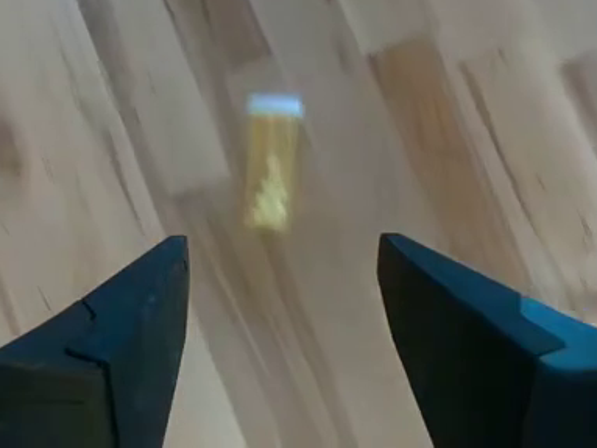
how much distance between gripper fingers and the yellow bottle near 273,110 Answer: Looks like 16.4 cm.
